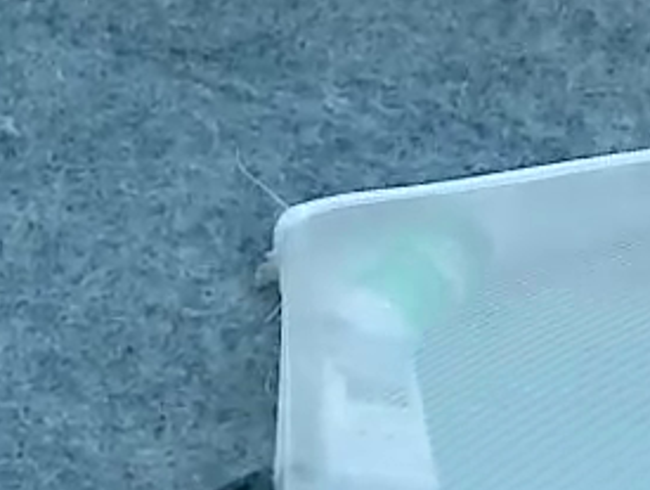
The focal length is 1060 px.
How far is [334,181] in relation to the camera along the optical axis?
27.0 cm

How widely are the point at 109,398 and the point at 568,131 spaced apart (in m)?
0.131

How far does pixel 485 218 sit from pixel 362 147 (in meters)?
0.036

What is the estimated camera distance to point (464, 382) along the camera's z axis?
0.242m

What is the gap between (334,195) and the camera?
0.269 meters

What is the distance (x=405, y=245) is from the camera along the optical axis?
256 millimetres

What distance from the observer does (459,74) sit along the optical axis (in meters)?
0.272

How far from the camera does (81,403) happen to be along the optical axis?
262 millimetres

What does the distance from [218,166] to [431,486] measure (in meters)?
0.097

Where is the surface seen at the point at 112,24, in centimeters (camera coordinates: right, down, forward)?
(-5.4, -5.5, 27.6)

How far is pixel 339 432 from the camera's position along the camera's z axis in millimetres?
233

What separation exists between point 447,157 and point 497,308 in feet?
0.138

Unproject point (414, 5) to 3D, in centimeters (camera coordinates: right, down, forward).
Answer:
(2.2, -5.9, 27.4)

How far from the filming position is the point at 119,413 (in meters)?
0.261

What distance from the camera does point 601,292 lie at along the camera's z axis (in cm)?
25.3

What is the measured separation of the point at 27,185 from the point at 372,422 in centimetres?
10.8

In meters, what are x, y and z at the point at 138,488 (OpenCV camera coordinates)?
(-0.046, 0.059, 0.256)

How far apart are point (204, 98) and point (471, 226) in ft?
0.245
